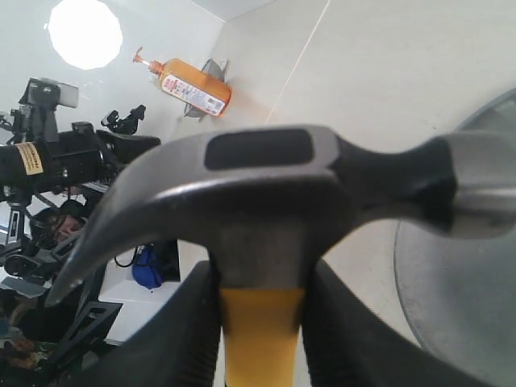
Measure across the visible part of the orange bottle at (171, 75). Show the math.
Physical span ≈ 28.4 cm
Edge pixels: (134, 57), (227, 103)
Span in the image = sqrt((227 - 134)^2 + (103 - 57)^2) = 104 px
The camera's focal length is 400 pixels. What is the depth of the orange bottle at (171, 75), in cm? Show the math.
Depth = focal length * physical span / span in the image = 400 * 28.4 / 104 = 109.2 cm
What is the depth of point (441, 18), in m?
0.42
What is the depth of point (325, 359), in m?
0.09
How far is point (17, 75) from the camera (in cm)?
167.2
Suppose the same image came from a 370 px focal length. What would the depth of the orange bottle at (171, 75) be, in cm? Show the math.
Depth = focal length * physical span / span in the image = 370 * 28.4 / 104 = 101.0 cm
